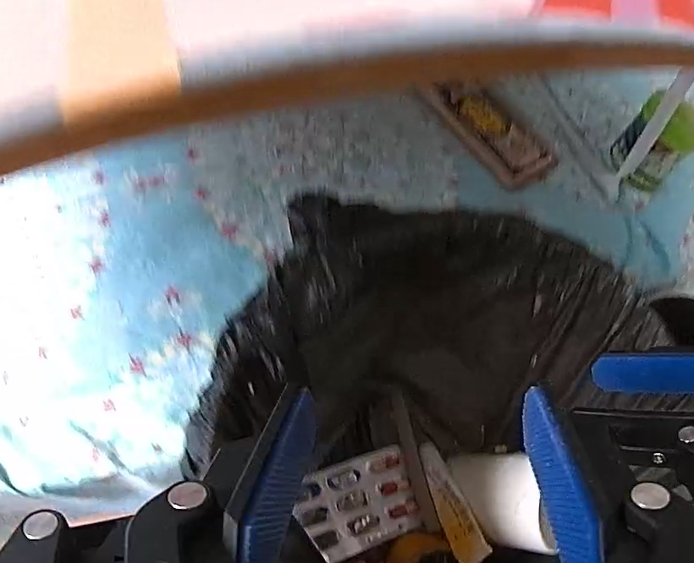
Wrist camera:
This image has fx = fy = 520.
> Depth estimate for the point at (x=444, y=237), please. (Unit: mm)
217
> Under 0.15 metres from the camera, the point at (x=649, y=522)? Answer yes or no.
yes
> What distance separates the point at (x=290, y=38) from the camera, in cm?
10.8
